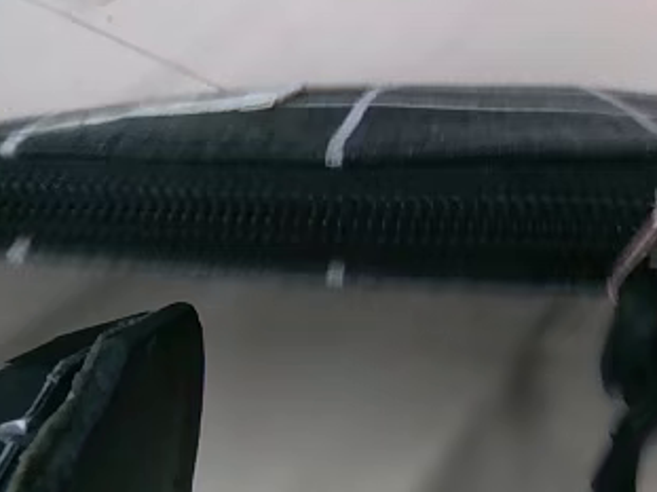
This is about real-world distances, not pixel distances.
distance the point at (167,11) and the point at (590,281) 23.7 centimetres
distance the point at (510,186) and the point at (634,267) 1.6 centimetres
distance the point at (590,62) and the point at (328,250) 16.0 centimetres
Am I right that the point at (634,267) is closer to the camera than the point at (167,11), or not? Write 1 for yes and 0 for no. 1
What is the distance between the camera and the point at (328,250)? 9.7 centimetres
Quick sanity check: the point at (510,186) more than 20 centimetres out from the camera? Write 1 for yes and 0 for no. 0
If I'm looking through this camera, how far away is the point at (590,62)? 22.9 centimetres
The point at (590,281) — depth? 8.7 centimetres
